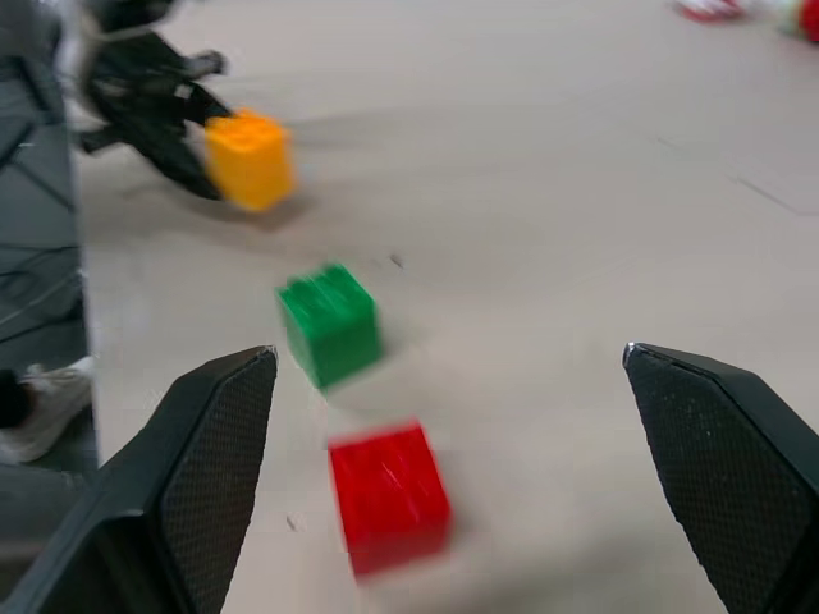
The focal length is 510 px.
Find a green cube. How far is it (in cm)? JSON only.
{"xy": [329, 319], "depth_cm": 19.8}
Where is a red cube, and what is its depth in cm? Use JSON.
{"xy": [387, 491], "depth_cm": 14.8}
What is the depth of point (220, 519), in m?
0.07
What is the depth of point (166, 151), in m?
0.28
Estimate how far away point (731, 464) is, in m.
0.07
